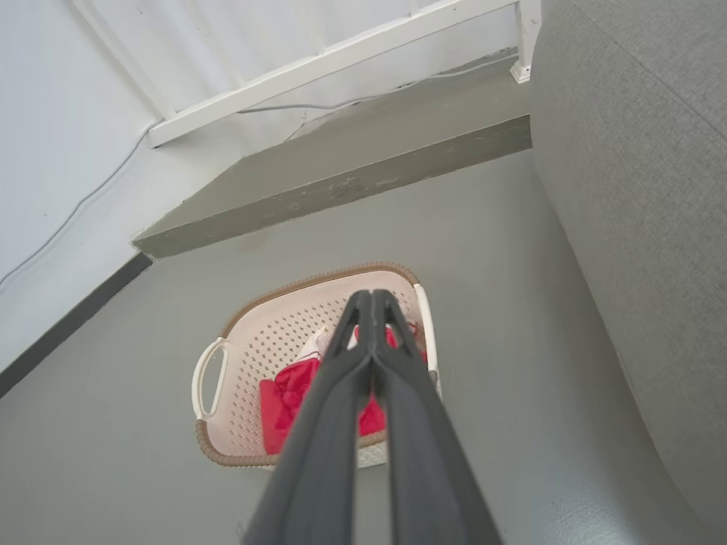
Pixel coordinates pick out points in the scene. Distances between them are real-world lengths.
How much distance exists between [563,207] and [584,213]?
0.239ft

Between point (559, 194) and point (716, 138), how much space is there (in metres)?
0.220

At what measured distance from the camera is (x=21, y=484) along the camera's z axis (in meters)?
0.652

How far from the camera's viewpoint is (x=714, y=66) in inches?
8.32

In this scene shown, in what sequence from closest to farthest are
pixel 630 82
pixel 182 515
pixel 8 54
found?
pixel 630 82
pixel 182 515
pixel 8 54

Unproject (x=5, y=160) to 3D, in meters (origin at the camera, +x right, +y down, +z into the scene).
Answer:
(-0.726, -0.227, 0.715)

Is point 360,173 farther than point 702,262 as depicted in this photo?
Yes

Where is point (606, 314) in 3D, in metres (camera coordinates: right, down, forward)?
(0.222, 0.038, 0.337)

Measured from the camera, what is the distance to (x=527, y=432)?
1.344ft

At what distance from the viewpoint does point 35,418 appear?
2.500 feet

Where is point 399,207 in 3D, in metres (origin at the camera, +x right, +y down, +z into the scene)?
(0.075, -0.133, 0.750)

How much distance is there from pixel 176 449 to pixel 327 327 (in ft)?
1.056

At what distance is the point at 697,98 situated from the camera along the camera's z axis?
21.4 cm

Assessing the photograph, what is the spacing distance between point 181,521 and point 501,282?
563mm

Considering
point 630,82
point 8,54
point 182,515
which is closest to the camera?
point 630,82

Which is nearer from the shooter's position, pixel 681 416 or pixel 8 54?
pixel 681 416

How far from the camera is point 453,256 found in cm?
61.6

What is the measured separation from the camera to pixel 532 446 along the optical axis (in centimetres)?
40.0

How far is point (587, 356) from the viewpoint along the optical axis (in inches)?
17.11

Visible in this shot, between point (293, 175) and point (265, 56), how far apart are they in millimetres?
372

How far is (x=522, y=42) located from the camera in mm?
713

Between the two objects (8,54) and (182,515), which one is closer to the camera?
(182,515)

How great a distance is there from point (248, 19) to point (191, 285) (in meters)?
0.663
